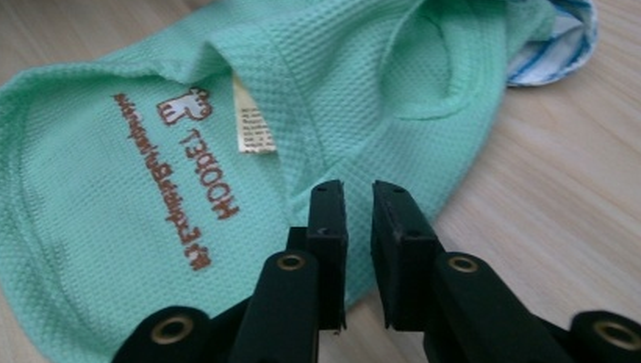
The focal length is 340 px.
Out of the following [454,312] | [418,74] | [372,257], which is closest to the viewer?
[454,312]

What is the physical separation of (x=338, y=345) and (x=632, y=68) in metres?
0.167

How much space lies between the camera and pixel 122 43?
18.5 cm

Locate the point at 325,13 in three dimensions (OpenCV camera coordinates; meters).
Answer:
(0.002, -0.053, 0.107)

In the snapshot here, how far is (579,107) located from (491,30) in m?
0.048

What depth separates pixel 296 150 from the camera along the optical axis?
10.7 centimetres

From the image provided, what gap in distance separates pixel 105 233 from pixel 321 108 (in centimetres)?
8.3

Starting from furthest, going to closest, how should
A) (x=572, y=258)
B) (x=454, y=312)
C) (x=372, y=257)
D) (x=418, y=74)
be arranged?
(x=418, y=74), (x=572, y=258), (x=372, y=257), (x=454, y=312)

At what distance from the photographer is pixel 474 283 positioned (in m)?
0.061

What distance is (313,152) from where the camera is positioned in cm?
10.9

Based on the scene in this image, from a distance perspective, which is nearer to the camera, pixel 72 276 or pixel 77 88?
pixel 72 276

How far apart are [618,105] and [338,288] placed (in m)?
0.144

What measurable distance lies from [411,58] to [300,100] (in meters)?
0.060

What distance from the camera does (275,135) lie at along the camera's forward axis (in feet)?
0.346

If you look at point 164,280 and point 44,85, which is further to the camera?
point 44,85

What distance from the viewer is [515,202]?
0.125 m

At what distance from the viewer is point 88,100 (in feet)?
0.499

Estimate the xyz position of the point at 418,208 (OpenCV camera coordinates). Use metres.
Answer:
(0.023, 0.007, 0.081)

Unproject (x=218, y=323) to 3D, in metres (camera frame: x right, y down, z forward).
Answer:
(-0.018, 0.025, 0.060)

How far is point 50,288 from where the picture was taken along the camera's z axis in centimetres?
10.1

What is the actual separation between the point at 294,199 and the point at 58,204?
0.291ft

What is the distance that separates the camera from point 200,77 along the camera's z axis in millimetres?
147

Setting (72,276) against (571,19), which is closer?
(72,276)
